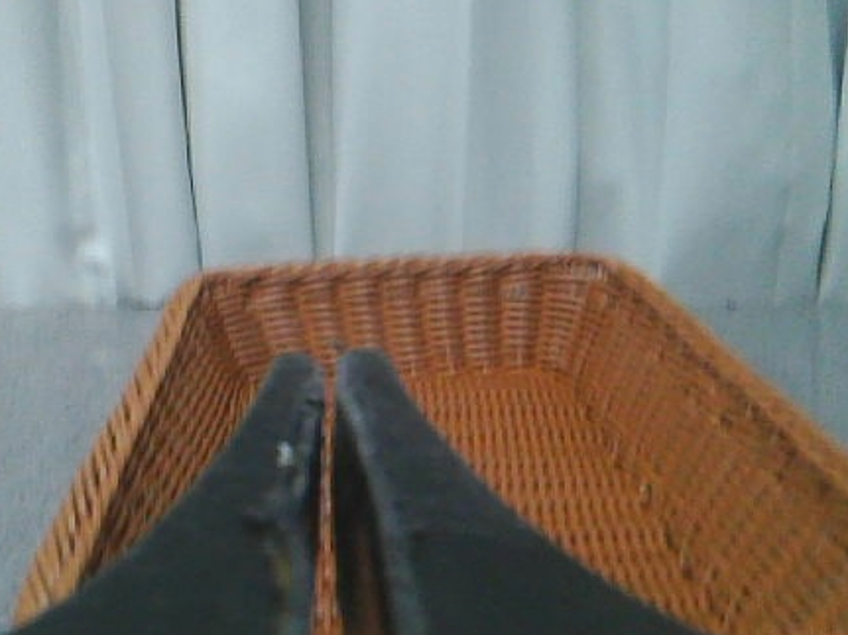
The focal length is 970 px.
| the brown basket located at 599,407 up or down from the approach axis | down |
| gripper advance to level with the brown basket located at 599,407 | 11.8 in |
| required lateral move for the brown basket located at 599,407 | right |
